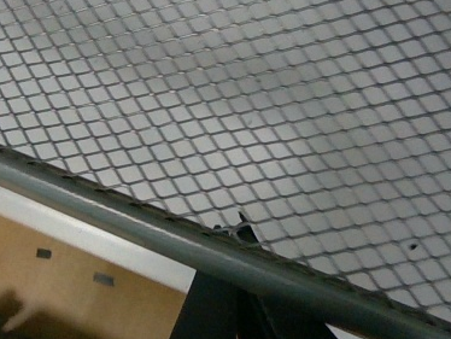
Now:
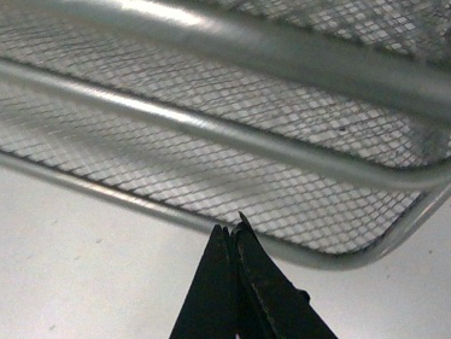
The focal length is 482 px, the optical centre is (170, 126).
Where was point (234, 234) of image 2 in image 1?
on the gripper
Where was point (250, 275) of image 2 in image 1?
on the gripper
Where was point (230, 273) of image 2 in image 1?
on the gripper
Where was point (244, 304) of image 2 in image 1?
on the gripper
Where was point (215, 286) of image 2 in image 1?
on the gripper
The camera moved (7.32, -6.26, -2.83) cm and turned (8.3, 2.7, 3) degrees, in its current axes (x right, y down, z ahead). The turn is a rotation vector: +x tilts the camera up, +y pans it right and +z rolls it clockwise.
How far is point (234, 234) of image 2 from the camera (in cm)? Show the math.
In image 1: it moves with the camera, so can't triangulate
Depth: about 9.3 cm
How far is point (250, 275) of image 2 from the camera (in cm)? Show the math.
In image 1: it moves with the camera, so can't triangulate
Depth: about 8.2 cm
